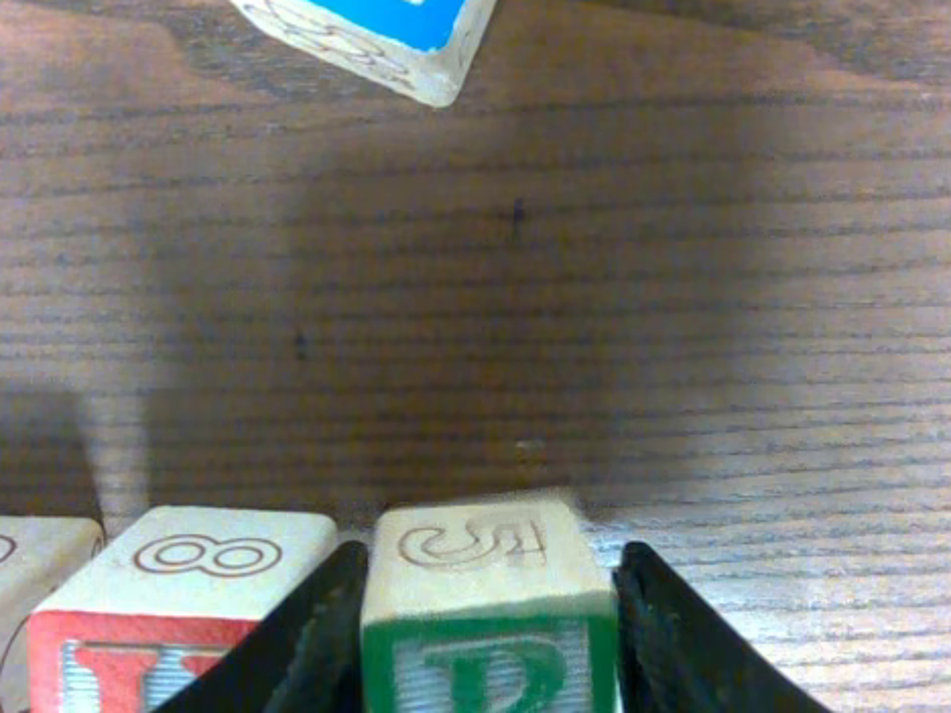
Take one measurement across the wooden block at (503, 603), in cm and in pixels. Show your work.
Physical span ≈ 2.9 cm
Endpoints: (364, 603), (614, 603)
Span in the image = 614 − 364 = 250 px
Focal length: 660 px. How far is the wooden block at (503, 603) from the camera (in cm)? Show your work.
Distance from the camera = focal length × physical span ÷ span in the image = 660 × 2.9 ÷ 250 = 7.7 cm
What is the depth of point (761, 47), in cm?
9.5
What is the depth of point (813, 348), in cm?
10.3
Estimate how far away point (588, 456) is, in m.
0.10
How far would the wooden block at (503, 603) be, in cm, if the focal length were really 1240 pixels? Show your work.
Distance from the camera = focal length × physical span ÷ span in the image = 1240 × 2.9 ÷ 250 = 14.4 cm
